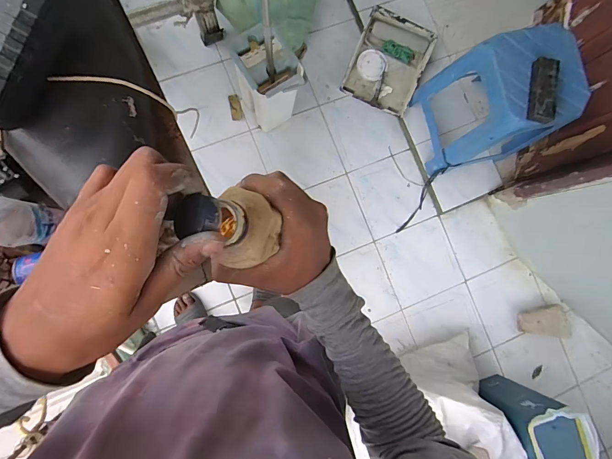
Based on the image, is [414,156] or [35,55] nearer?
[35,55]

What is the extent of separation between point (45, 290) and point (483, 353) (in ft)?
5.343

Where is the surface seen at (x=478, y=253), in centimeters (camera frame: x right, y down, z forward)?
(73.5, 10.3, 146.9)

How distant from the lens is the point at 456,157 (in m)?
1.260

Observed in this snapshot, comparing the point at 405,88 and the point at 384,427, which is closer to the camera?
the point at 384,427

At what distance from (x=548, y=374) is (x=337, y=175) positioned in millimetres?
1205

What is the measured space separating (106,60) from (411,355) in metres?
1.283

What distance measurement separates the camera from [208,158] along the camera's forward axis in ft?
4.548

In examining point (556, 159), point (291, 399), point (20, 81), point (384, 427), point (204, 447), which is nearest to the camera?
point (204, 447)

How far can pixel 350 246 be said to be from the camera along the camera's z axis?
4.645ft

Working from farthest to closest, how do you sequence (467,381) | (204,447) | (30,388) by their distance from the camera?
(467,381) → (204,447) → (30,388)

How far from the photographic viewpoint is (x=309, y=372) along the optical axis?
0.406 metres

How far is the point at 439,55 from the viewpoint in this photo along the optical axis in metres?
1.446

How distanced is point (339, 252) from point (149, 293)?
4.086 feet

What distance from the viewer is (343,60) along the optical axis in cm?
138.6

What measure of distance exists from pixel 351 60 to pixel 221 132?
591 millimetres

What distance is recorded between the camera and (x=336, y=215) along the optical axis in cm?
142.4

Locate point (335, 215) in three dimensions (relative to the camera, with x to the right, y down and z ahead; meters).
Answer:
(0.120, -0.060, 1.420)

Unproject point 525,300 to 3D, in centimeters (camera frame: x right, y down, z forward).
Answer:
(90.6, 29.2, 141.8)

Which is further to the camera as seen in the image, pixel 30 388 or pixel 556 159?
pixel 556 159

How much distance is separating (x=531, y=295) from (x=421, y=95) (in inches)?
36.43

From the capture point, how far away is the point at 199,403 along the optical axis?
0.952 feet

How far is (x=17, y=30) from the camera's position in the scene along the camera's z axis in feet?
1.412
